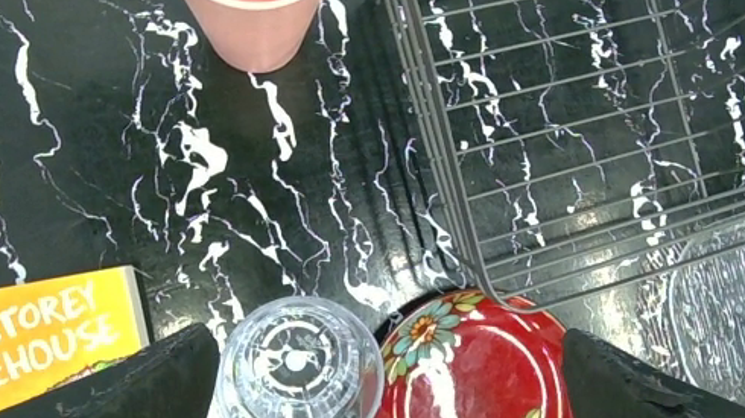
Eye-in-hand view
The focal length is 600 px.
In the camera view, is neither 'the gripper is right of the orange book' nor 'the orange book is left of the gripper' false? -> yes
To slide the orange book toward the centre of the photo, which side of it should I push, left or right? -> left
